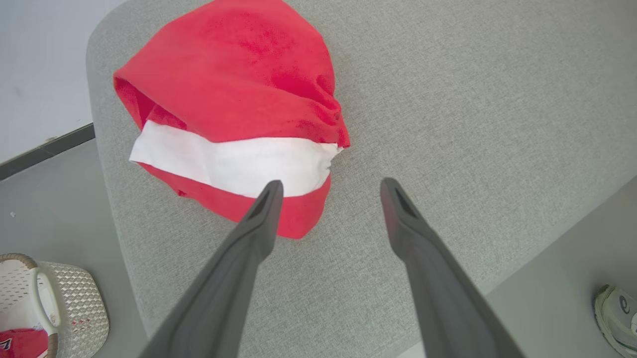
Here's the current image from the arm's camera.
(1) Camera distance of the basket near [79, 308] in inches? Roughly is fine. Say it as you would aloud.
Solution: Sixteen inches.
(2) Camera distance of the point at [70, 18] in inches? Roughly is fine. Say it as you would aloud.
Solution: Eighteen inches.
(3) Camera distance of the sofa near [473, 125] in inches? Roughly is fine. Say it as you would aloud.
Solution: Nine inches.
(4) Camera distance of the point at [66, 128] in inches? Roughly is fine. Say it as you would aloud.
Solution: Twenty-two inches.
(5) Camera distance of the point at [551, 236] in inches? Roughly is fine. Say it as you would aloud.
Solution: Eight inches.
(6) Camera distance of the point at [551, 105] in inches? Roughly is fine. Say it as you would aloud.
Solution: Nine inches.
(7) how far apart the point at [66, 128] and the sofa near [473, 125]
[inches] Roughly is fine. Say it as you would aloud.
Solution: Thirty-two inches.
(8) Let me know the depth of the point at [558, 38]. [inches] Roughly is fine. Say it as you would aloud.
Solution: Ten inches.
